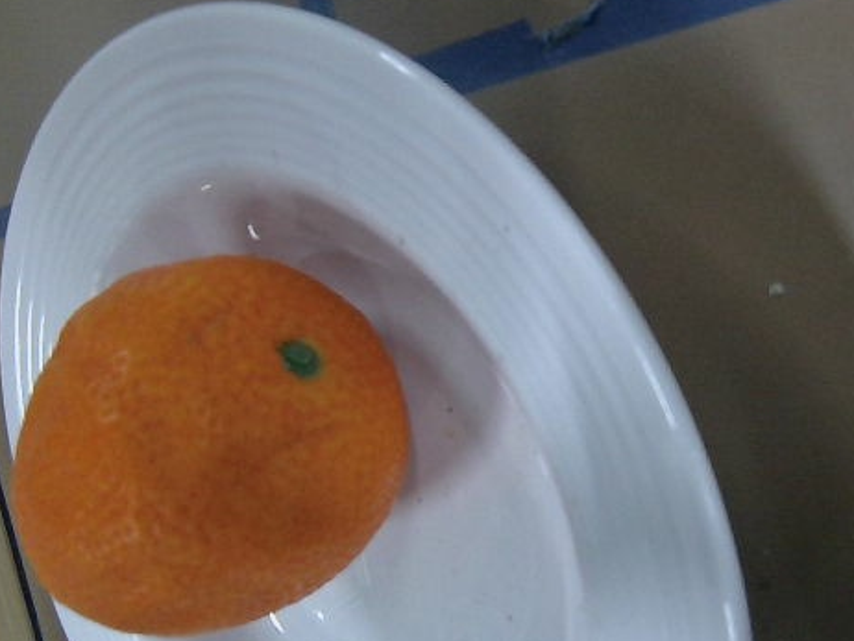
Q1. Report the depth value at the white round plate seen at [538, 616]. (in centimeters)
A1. 17.6 centimeters

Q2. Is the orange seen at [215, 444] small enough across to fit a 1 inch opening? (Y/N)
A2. N

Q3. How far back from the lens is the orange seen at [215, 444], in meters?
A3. 0.141 meters

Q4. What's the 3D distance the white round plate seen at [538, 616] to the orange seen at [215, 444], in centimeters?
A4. 7.4 centimeters

